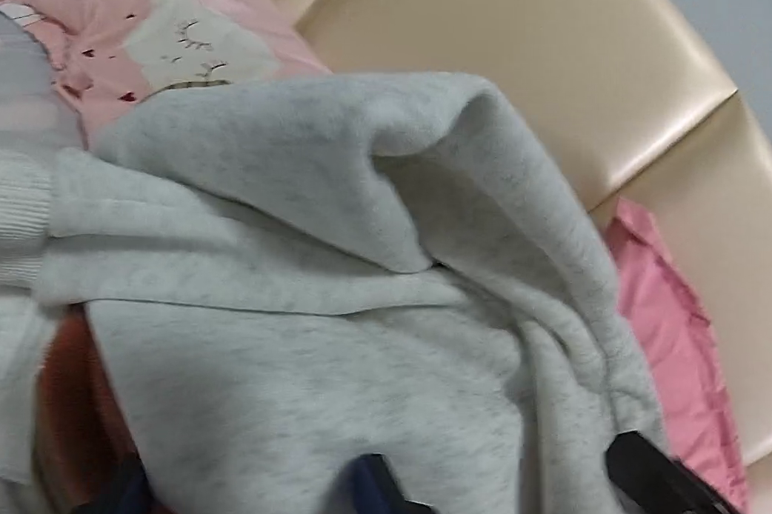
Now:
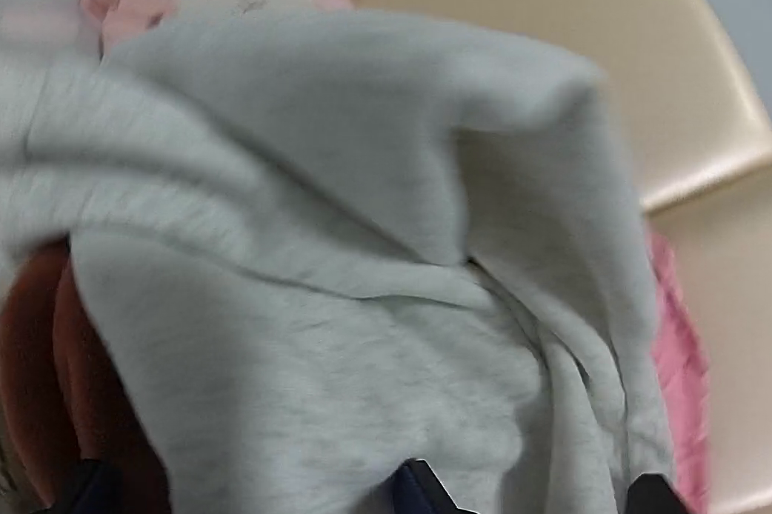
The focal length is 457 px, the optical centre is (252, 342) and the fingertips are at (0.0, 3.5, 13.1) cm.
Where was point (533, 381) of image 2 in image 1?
[513, 356]
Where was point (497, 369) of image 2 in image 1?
[479, 352]
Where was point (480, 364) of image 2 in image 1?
[463, 351]
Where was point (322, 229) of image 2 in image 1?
[299, 265]
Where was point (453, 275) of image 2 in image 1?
[422, 280]
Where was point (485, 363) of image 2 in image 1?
[467, 349]
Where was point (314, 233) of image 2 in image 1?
[292, 269]
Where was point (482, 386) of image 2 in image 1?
[469, 369]
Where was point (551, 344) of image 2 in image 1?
[525, 321]
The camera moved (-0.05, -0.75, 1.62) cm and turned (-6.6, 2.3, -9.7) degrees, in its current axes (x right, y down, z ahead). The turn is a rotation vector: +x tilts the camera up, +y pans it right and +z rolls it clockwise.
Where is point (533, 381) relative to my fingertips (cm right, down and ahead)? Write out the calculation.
Same point in image 1: (513, 356)
Lens distortion: too large to triangulate
Depth ≈ 11.8 cm
Right of the camera ≈ 8.4 cm
Down from the camera ≈ 1.2 cm
From the fingertips = (right, down, depth) - fingertips = (8.4, 1.2, 11.8) - (0.0, 3.5, 13.1) = (8.4, -2.3, -1.3) cm
If I closed now, would that point be between the fingertips? no
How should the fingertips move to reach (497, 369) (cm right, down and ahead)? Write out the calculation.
Same point in image 1: (479, 352)
Lens distortion: too large to triangulate
Depth ≈ 11.9 cm
Right of the camera ≈ 7.1 cm
Down from the camera ≈ 0.8 cm
From the fingertips = (right, down, depth) - fingertips = (7.1, 0.8, 11.9) - (0.0, 3.5, 13.1) = (7.1, -2.7, -1.2) cm
If I closed now, would that point be between the fingertips? no
